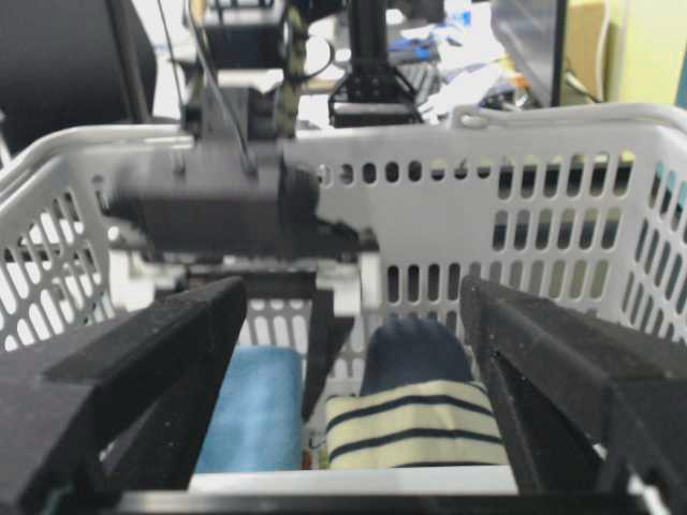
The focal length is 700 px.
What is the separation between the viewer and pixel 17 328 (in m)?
0.393

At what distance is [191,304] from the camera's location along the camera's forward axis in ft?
0.427

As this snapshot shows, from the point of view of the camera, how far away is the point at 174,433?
125 millimetres

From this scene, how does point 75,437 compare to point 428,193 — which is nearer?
point 75,437

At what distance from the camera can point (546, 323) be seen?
11.4cm

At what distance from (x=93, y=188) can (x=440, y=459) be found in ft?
0.947

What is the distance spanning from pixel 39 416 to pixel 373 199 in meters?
0.397

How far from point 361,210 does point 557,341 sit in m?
0.370

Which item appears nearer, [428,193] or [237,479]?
[237,479]

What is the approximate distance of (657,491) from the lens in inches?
3.22

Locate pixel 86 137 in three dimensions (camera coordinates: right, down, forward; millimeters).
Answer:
(-165, -85, 456)

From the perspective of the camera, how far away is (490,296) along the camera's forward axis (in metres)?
0.139

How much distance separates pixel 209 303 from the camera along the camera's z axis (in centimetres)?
13.8

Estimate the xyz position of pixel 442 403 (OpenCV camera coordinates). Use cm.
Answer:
(5.5, 7.2, 36.7)

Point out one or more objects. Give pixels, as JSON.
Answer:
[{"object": "cloth", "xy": [252, 412]}]

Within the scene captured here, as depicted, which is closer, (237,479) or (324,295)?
(237,479)

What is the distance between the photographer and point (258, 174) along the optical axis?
30.1 centimetres

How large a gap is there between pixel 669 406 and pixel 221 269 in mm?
287
